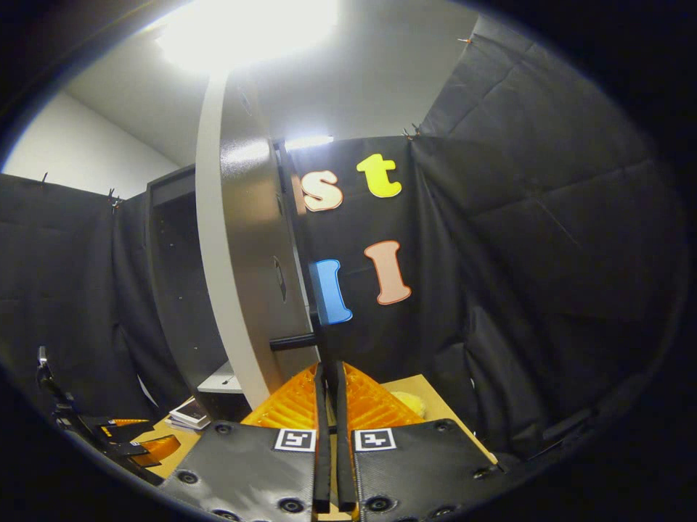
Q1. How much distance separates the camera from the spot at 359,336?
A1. 37.8 inches.

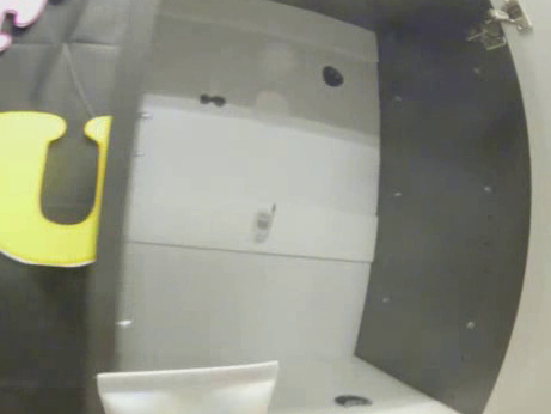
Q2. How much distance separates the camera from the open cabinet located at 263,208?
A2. 20.8 inches.

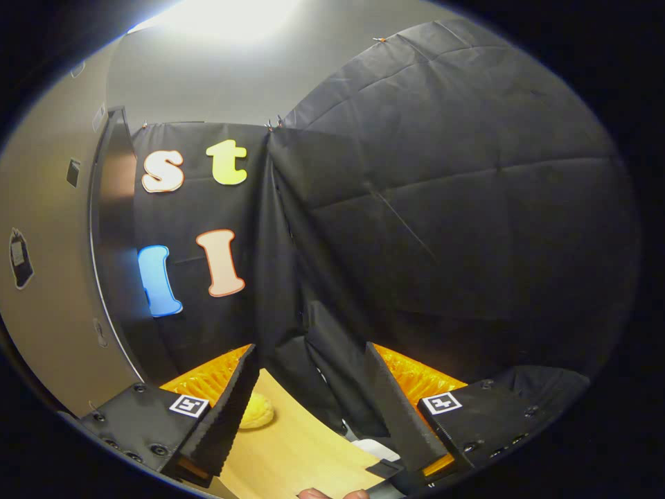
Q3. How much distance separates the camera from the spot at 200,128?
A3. 32.0 inches.

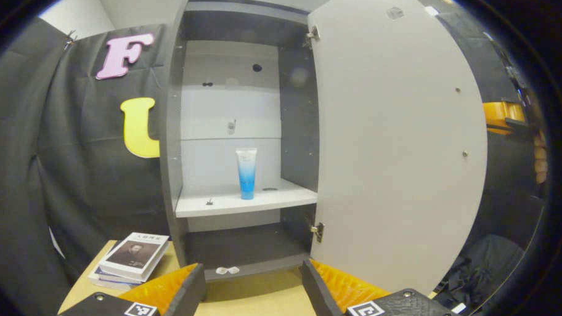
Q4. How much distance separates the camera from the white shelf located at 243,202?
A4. 17.6 inches.

